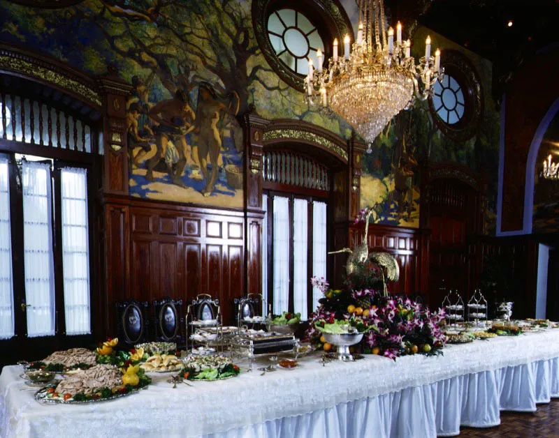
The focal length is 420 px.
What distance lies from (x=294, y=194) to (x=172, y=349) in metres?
5.96

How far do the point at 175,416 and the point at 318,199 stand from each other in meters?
7.61

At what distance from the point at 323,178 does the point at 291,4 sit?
157 inches

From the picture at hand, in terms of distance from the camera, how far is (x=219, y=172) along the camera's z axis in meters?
7.87

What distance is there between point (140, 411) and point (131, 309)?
12.8 ft

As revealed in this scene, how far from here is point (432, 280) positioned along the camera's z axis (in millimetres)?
12594

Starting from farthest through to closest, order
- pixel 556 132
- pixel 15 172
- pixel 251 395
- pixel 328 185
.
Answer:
pixel 556 132
pixel 328 185
pixel 15 172
pixel 251 395

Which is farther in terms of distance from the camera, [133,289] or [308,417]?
[133,289]

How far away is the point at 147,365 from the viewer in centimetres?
354

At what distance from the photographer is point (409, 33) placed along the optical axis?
1041 cm

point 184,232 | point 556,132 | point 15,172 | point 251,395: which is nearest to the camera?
point 251,395

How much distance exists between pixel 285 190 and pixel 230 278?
97.2 inches

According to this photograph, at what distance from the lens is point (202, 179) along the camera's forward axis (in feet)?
25.2

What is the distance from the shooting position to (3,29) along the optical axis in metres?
5.81

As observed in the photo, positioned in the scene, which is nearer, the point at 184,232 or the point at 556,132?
the point at 184,232

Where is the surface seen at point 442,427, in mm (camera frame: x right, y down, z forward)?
(1845, 2358, 4785)

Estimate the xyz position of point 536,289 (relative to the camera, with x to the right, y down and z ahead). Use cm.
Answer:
(740, 202, 1216)

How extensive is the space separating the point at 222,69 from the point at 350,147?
141 inches

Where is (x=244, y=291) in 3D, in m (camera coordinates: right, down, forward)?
(-0.67, 1.41, 8.16)

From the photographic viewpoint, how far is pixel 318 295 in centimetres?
991

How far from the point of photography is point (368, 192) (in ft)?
34.2

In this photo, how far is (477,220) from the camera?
510 inches
